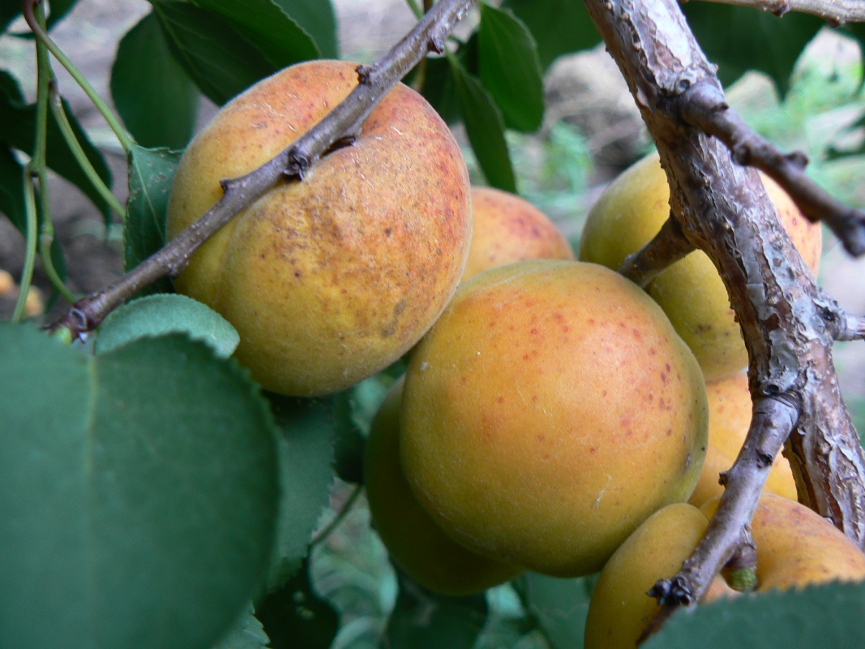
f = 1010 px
Input: Measure the yellow apricot near (326,232) to point (521,406), straight line. (Unit: meters) Roughly is fine.
Output: About 0.04 metres, straight-line.
Input: Who's farther from the camera here, point (171,446) or the yellow apricot near (326,232)?
Output: Farther: the yellow apricot near (326,232)
Input: Estimate depth: the green leaf near (300,476). (Unit: meters) Roughly is fine.
Output: Roughly 0.17 metres.
